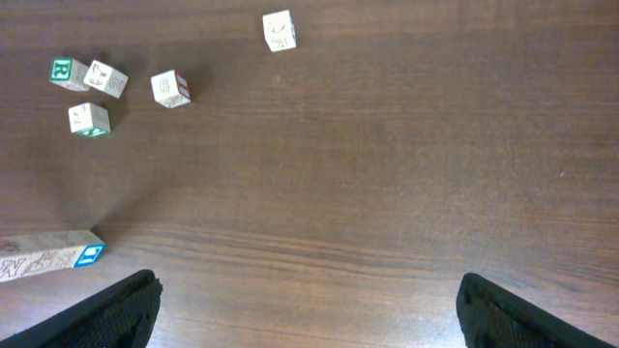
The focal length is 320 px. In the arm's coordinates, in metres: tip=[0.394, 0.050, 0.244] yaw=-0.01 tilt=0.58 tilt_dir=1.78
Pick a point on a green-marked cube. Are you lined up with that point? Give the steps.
Green-marked cube: at (89, 120)
Where the gripper would land: (339, 235)
Offset right in the image ~ -0.297 m
Offset up in the image ~ 0.132 m
Image right, in the arm's axes = (cos(yaw), sin(yaw)) = (cos(-0.01), sin(-0.01)) = (1.000, -0.010)
Image up, in the arm's axes = (-sin(yaw), cos(yaw)) = (0.010, 1.000)
Move = offset right * image right + offset up * image up = -0.297 * (1.000, -0.010) + 0.132 * (0.010, 1.000) = (-0.296, 0.135) m
Goal = tip + move = (0.394, 0.050) + (-0.296, 0.135) = (0.098, 0.185) m
Length of the move = sqrt((-0.296)**2 + 0.135**2) = 0.325 m
Lined up (within 0.02 m)? 0.325 >= 0.02, so no
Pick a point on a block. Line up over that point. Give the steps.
Block: at (42, 252)
Where the gripper would land: (339, 235)
Offset right in the image ~ -0.289 m
Offset up in the image ~ -0.018 m
Image right, in the arm's axes = (cos(yaw), sin(yaw)) = (cos(-0.01), sin(-0.01)) = (1.000, -0.010)
Image up, in the arm's axes = (-sin(yaw), cos(yaw)) = (0.010, 1.000)
Move = offset right * image right + offset up * image up = -0.289 * (1.000, -0.010) + (-0.018) * (0.010, 1.000) = (-0.289, -0.015) m
Goal = tip + move = (0.394, 0.050) + (-0.289, -0.015) = (0.105, 0.035) m
Length of the move = sqrt((-0.289)**2 + (-0.015)**2) = 0.289 m
Already lined up (within 0.02 m)? 0.289 >= 0.02, so no
